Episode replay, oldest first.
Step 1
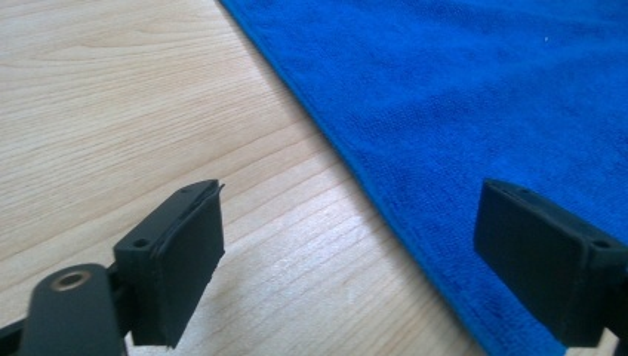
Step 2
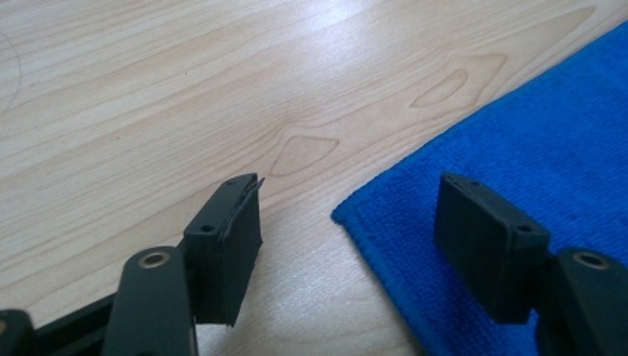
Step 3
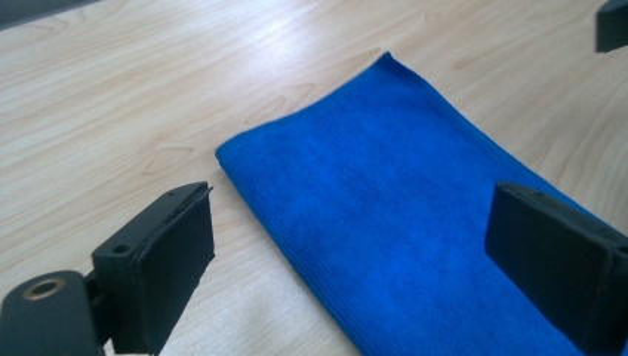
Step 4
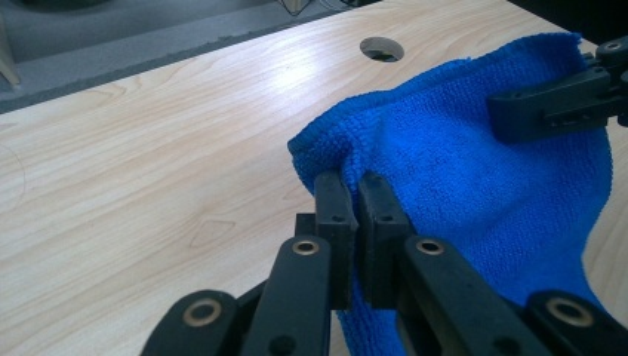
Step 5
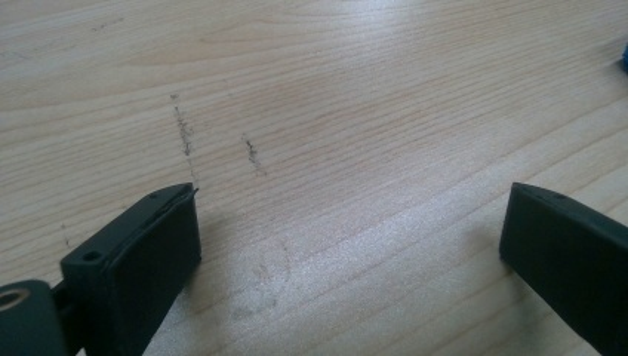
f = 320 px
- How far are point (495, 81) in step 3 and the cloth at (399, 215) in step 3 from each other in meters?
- Measured point to point, point (495, 81) in step 3 and the cloth at (399, 215) in step 3 are 0.156 m apart.
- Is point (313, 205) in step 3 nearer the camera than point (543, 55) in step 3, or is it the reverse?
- In the depth comparison of point (313, 205) in step 3 and point (543, 55) in step 3, the closer one is point (313, 205) in step 3.
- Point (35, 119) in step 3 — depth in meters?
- The distance from the camera to point (35, 119) in step 3 comes out to 0.206 m.
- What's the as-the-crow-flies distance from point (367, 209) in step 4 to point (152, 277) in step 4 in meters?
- Between point (367, 209) in step 4 and point (152, 277) in step 4, the distance is 0.159 m.
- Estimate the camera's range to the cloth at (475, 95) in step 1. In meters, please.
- The image puts the cloth at (475, 95) in step 1 at a depth of 0.180 m.
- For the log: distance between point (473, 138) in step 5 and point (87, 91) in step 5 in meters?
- The distance from point (473, 138) in step 5 to point (87, 91) in step 5 is 0.149 m.
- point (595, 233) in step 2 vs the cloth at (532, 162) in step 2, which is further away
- For point (595, 233) in step 2 versus the cloth at (532, 162) in step 2, the deeper object is the cloth at (532, 162) in step 2.
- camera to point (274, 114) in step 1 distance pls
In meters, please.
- Along the camera's viewing axis, point (274, 114) in step 1 is 0.161 m out.
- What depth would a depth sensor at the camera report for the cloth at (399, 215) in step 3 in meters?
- In camera coordinates, the cloth at (399, 215) in step 3 has a depth of 0.183 m.
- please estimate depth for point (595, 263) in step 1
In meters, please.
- Point (595, 263) in step 1 lies at roughly 0.062 m from the camera.
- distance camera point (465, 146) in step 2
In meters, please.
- The estimated depth of point (465, 146) in step 2 from the camera is 0.114 m.
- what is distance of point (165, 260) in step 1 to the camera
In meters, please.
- The distance between the lens and point (165, 260) in step 1 is 0.063 m.
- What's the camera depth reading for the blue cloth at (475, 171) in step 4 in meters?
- The blue cloth at (475, 171) in step 4 has a depth from the camera of 0.140 m.
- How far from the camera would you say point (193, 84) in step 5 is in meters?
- From where the picture was taken, point (193, 84) in step 5 is about 0.127 m away.
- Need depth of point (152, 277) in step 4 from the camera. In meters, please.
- The camera is separated from point (152, 277) in step 4 by 0.188 m.
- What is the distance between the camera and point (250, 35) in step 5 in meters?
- Point (250, 35) in step 5 sits 0.140 m from the camera.
